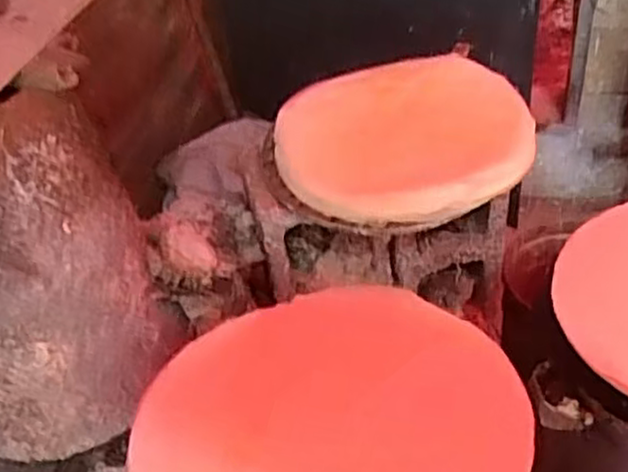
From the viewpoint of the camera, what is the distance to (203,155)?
6.390ft

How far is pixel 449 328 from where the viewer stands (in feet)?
2.527

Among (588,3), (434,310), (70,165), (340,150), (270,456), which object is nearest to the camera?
(270,456)

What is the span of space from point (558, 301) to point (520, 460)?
0.217m

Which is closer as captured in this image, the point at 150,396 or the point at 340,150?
the point at 150,396

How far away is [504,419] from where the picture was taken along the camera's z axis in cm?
66.8

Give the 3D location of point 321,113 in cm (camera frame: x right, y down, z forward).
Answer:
(1.7, -19.0, 117.0)

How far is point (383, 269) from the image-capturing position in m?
1.223

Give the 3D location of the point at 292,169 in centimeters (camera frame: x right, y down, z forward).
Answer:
(-2.8, -10.0, 116.0)

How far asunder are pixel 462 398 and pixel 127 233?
22.00 inches

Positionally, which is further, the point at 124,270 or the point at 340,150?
the point at 340,150

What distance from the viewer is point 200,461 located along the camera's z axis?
0.676 metres

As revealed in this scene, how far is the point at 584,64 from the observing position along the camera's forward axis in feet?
6.938

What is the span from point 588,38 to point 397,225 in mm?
1403

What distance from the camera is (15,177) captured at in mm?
888

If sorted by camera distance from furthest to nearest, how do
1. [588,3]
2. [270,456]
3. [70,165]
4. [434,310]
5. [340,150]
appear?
[588,3]
[340,150]
[70,165]
[434,310]
[270,456]

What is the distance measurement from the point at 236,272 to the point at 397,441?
0.515 metres

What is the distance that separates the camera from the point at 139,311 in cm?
107.7

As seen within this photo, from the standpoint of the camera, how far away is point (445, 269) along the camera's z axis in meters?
1.243

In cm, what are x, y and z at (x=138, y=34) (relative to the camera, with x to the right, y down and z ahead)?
(-43.6, -50.7, 201.5)

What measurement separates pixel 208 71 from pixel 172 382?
1.550 meters

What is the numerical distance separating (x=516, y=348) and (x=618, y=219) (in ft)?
1.929
